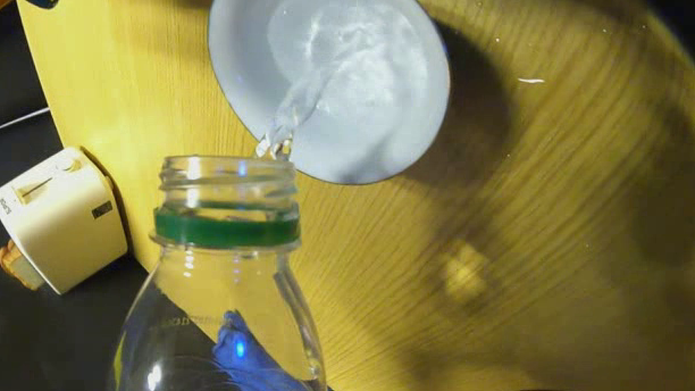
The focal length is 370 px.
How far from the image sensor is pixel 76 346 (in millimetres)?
331

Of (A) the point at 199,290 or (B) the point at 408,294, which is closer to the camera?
(A) the point at 199,290

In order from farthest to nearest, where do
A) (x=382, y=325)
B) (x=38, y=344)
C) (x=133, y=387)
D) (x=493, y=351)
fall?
1. (x=38, y=344)
2. (x=382, y=325)
3. (x=493, y=351)
4. (x=133, y=387)

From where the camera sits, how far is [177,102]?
0.260 m

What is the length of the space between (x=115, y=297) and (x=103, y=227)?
119 mm

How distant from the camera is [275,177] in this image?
0.082 meters

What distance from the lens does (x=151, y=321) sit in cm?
6.5

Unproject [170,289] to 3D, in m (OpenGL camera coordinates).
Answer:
(-0.037, -0.023, -0.068)

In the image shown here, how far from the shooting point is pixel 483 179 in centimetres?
16.4

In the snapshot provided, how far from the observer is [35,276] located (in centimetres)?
36.6

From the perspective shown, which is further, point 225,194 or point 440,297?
point 440,297

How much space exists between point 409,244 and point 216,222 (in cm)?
15.1

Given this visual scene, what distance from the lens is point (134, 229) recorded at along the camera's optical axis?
45.0cm

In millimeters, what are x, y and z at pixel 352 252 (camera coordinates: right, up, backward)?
(4, -42, -238)

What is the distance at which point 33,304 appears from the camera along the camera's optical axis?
1.138 feet

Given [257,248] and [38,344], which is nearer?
[257,248]

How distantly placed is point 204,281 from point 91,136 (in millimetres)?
451

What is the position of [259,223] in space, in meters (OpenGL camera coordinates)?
(-0.019, -0.007, -0.077)

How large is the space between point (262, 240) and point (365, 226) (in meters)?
0.148

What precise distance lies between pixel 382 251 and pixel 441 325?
6.6cm

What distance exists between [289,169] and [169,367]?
2.30 inches

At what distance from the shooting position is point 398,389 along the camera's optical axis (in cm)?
26.7

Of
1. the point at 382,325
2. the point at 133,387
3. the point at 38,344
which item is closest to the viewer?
the point at 133,387
